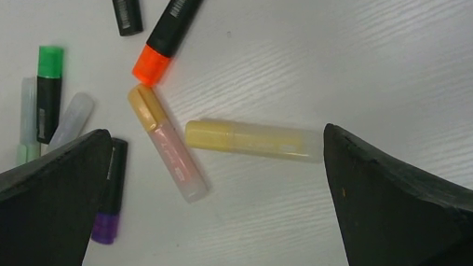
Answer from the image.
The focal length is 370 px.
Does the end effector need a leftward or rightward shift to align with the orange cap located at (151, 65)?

Left.

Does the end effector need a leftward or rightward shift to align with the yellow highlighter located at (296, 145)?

Right.

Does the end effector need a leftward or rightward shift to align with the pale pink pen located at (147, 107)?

Left.

